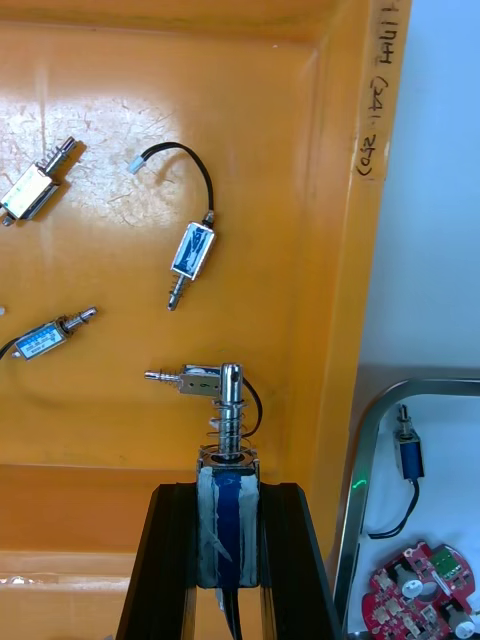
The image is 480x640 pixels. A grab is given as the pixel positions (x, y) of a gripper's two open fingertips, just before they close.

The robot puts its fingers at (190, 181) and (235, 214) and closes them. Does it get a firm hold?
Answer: No

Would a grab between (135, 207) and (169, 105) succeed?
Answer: Yes

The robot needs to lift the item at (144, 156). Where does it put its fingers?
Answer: [[129, 140], [196, 178]]

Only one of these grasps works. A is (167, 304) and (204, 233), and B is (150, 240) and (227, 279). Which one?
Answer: B

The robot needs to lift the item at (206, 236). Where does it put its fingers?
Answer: [[156, 254], [216, 280]]

